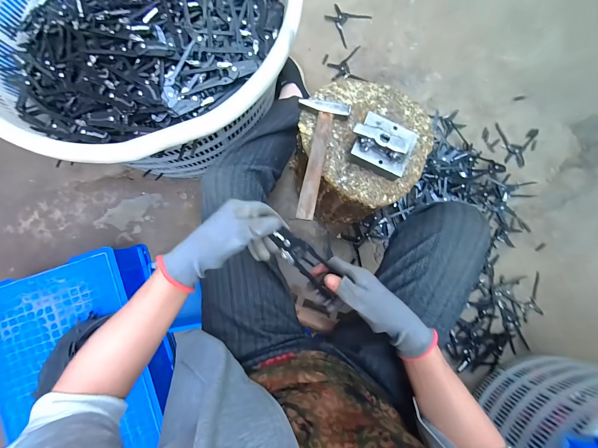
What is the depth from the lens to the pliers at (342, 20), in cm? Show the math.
Edge pixels: (371, 16), (344, 48)
Actual size across the view: about 13.6 cm
Size in pixels = sqrt((371 - 344)^2 + (48 - 16)^2) = 42 px
Focal length: about 260 px
Depth = focal length * actual size / size in pixels = 260 * 13.6 / 42 = 84.2 cm
